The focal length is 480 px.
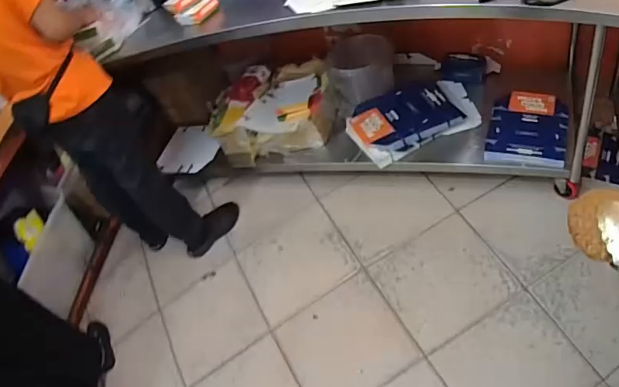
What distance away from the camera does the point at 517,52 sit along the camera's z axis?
1.857 meters

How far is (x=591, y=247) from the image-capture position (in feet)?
1.374

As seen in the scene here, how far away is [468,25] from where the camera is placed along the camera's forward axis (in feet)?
6.584

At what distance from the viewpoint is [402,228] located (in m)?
1.766

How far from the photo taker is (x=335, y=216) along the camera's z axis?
195.2 centimetres

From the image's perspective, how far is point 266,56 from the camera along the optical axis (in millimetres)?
2186

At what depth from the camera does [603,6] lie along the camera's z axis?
3.233 ft

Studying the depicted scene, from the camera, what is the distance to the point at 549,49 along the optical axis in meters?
1.779

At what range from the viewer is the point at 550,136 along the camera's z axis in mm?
1538
